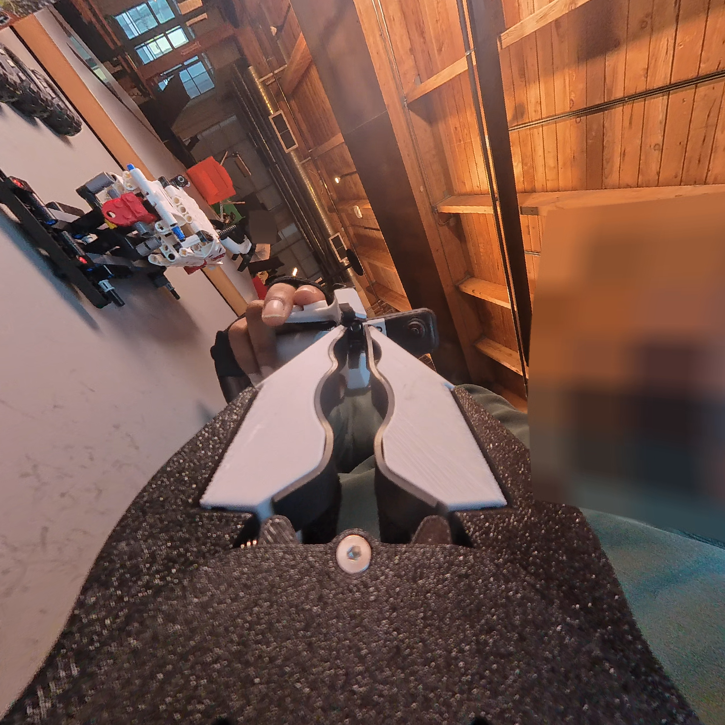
Q1. Tell me how far into the scene the spot at pixel (543, 55) sits, measured from the camera.
(a) 1.4 meters (b) 2.3 meters (c) 3.8 meters (d) 6.4 meters
A1. b

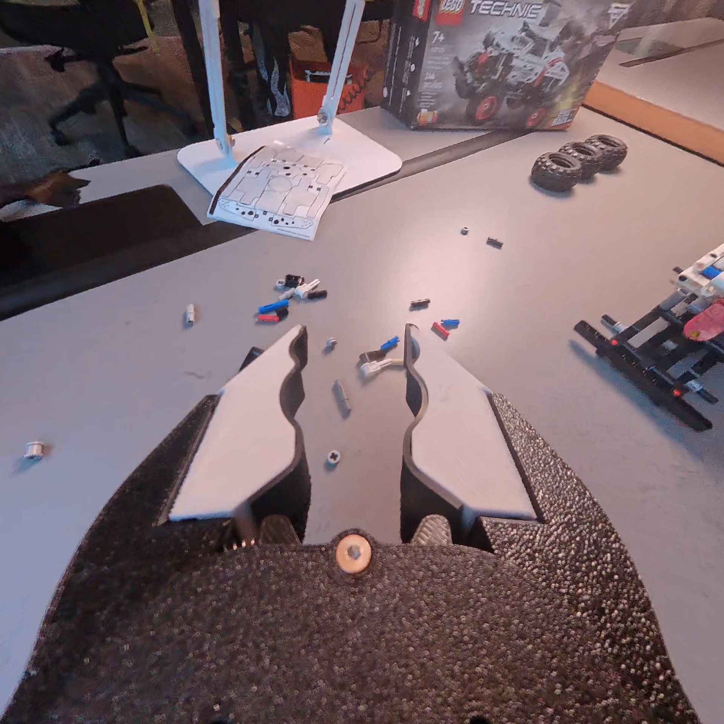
Q2. Tell me how far into the scene the spot at pixel (611, 223) sits, measured from the camera.
(a) 0.4 meters (b) 2.0 meters (c) 1.1 meters (d) 0.6 meters
A2. a

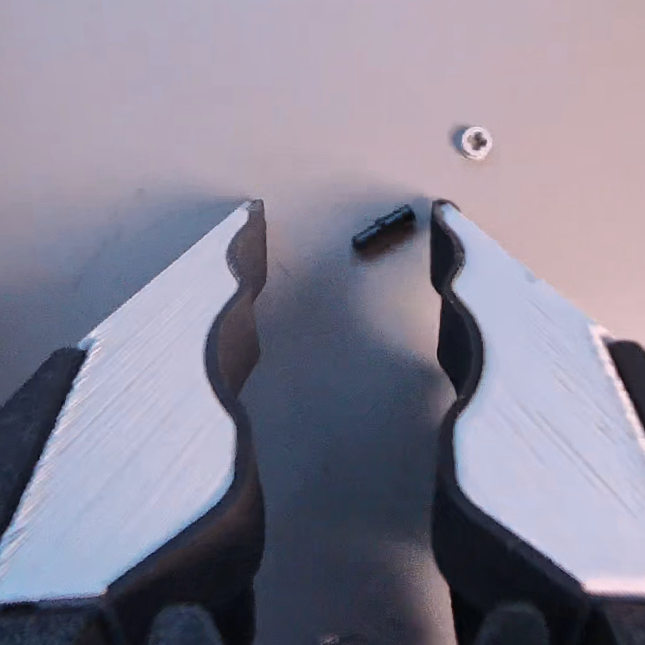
Q3. Tell me how far into the scene the spot at pixel (480, 333) sits, measured from the camera. Give it in metres. A rough figure will do.
A3. 0.1 meters

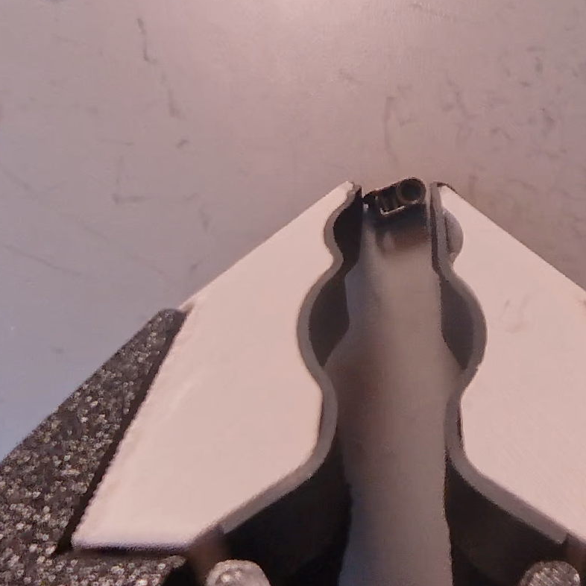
Q4. Tell me how far into the scene the spot at pixel (273, 360) sits, measured from the camera. Give it in metres. A rough figure will do.
A4. 0.1 meters

